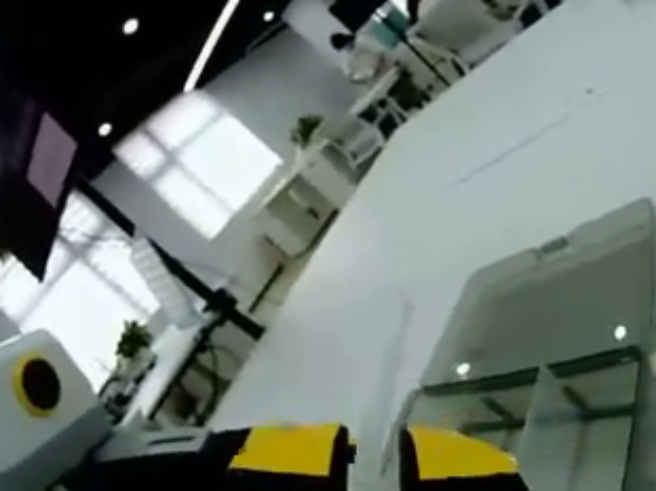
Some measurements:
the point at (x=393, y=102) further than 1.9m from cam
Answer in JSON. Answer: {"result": true}
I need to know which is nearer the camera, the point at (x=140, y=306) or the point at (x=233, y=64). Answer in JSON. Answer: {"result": "point at (x=140, y=306)"}
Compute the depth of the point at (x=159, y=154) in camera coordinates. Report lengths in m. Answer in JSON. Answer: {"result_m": 5.2}
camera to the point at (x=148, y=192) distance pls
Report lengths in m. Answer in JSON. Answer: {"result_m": 5.0}
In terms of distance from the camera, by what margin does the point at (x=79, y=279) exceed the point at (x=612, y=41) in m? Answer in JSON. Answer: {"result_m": 3.9}
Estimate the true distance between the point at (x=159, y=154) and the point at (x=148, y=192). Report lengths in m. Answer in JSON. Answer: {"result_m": 0.5}
